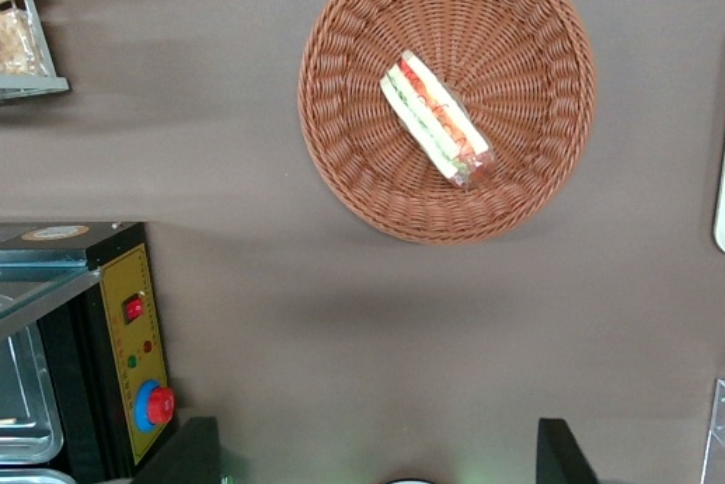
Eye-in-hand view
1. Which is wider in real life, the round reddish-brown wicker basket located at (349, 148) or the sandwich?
The round reddish-brown wicker basket.
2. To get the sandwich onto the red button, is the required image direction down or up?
Down.
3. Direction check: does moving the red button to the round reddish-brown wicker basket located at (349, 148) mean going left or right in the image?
Right.
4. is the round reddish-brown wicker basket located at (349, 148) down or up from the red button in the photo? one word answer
Up.
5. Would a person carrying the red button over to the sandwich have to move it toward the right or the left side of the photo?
Right.
